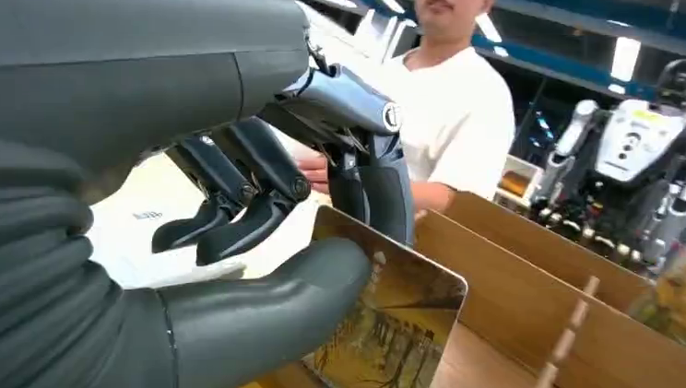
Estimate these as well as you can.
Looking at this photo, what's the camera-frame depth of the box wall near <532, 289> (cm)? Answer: Roughly 20.8 cm.
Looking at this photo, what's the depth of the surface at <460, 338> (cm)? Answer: Roughly 22.2 cm.
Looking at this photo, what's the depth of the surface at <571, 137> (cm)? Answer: Roughly 188.0 cm.
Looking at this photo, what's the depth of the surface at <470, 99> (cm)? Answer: Roughly 85.8 cm.
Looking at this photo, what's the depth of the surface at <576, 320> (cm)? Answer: Roughly 18.5 cm.
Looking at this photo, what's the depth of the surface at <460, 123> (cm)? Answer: Roughly 85.1 cm.
